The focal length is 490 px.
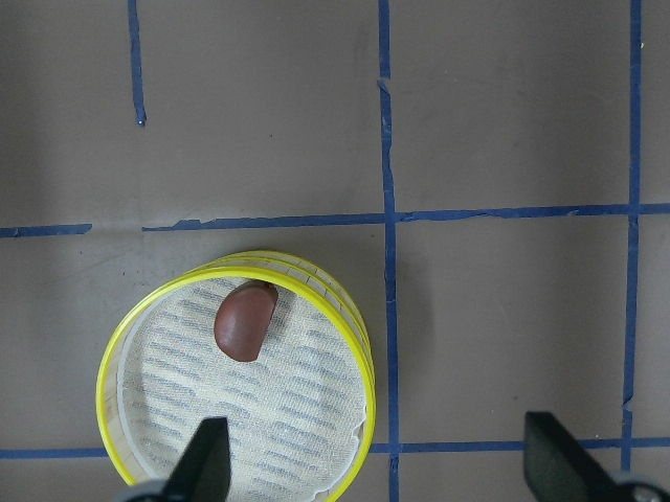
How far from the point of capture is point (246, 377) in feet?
1.355

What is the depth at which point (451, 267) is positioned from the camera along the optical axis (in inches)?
19.03

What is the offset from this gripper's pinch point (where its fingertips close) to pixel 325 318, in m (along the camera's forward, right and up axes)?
(0.243, -0.022, 0.002)

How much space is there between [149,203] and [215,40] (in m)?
0.172

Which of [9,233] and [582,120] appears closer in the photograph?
[582,120]

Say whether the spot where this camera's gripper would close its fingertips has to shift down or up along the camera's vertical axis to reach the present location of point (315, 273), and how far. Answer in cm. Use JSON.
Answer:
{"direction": "up", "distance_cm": 3.7}

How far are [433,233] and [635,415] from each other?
0.914 ft

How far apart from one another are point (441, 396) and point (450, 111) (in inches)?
11.22

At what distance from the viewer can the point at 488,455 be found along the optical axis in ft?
1.648

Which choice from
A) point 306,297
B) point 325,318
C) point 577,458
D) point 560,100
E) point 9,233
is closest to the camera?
point 577,458

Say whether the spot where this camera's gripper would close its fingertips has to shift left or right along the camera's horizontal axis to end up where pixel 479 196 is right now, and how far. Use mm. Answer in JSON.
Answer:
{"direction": "right", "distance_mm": 127}

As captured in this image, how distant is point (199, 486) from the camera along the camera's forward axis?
11.4 cm

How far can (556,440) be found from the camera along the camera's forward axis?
0.414 ft

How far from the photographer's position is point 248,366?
1.352ft

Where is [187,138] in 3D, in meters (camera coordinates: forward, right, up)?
(0.480, -0.147, 0.111)

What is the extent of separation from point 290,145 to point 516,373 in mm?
322

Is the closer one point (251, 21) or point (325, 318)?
point (325, 318)

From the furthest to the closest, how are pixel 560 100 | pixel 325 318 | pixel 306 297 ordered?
1. pixel 560 100
2. pixel 325 318
3. pixel 306 297

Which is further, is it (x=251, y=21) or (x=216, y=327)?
(x=251, y=21)

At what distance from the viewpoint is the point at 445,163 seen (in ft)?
1.553

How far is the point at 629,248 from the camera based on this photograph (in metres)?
0.475

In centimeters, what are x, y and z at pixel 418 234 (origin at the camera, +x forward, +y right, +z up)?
(48.1, 8.0, 1.6)

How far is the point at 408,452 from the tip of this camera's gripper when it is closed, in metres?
0.381

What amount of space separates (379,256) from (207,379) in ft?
0.646

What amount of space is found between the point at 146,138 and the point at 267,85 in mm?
131

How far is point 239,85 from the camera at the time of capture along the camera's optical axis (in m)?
0.472

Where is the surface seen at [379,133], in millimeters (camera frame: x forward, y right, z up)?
(472, 41, 114)
